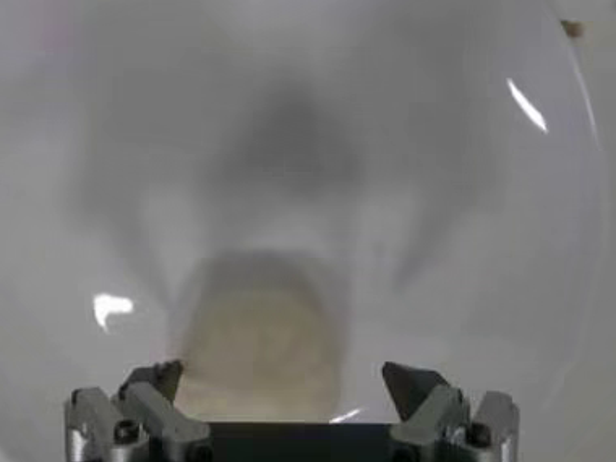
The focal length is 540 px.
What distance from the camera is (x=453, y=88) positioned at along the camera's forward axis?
0.889 feet

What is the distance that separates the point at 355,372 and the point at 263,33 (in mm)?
171

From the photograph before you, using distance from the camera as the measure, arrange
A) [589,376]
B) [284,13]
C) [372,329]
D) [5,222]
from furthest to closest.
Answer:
[589,376] > [372,329] > [284,13] > [5,222]

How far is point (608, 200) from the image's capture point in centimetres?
29.6

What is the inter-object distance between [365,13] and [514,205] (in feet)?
0.392

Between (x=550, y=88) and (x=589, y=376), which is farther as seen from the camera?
(x=589, y=376)

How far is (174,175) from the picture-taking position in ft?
0.819

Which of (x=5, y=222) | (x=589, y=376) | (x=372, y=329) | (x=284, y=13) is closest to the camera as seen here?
(x=5, y=222)

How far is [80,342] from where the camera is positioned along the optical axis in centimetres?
24.4

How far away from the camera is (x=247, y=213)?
0.258m

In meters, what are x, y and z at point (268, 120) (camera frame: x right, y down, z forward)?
(-0.019, -0.052, 0.256)

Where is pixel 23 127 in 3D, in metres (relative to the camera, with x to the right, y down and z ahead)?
(-0.126, -0.046, 0.228)

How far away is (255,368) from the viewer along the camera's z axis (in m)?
0.254

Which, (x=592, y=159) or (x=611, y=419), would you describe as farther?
(x=611, y=419)

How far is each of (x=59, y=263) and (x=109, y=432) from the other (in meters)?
0.122

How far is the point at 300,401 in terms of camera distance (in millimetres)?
259

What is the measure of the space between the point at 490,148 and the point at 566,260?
0.069 meters

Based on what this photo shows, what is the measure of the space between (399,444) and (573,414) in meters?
0.192

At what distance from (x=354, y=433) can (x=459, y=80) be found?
0.598 ft

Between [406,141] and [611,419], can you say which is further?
[611,419]

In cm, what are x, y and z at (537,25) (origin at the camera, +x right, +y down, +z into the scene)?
(10.6, -9.6, 26.4)

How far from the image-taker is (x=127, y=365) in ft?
0.821

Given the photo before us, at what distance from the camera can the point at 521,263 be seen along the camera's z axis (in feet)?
0.930
